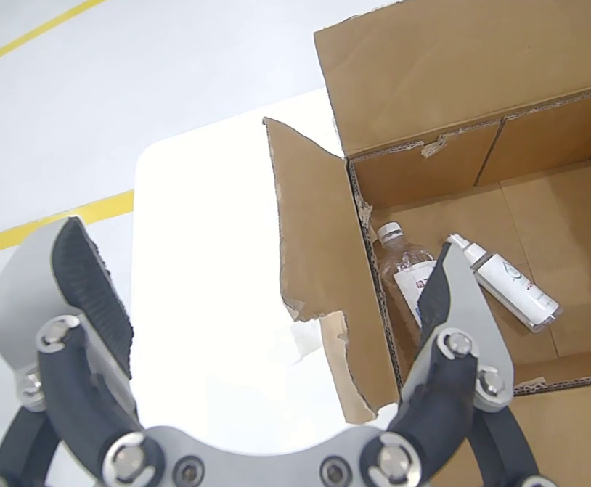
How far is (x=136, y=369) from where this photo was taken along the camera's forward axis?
531 millimetres

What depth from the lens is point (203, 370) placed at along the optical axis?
50.5 centimetres

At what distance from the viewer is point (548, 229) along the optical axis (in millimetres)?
436

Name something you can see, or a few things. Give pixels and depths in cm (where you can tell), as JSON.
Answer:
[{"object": "box", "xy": [504, 46], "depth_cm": 30.3}, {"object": "clear bottle", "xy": [399, 271]}, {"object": "spray bottle", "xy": [512, 281], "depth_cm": 40.4}]

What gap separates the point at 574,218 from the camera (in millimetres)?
431

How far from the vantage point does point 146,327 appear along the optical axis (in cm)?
54.6

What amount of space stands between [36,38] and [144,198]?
227.2 centimetres

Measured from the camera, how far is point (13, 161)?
1.67 meters

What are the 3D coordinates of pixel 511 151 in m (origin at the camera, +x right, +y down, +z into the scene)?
(0.241, -0.103, 0.395)

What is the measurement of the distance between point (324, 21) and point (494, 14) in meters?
1.34

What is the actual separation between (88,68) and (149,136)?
716mm

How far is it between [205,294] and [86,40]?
2059mm

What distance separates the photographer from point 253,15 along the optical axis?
5.020 ft

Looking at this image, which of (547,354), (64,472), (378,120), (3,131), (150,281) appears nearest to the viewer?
(378,120)

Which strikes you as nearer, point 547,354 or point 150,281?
point 547,354

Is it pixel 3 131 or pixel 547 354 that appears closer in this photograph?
pixel 547 354

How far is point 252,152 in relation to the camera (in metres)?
0.58

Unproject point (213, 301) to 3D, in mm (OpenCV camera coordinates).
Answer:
(-125, 89, 530)
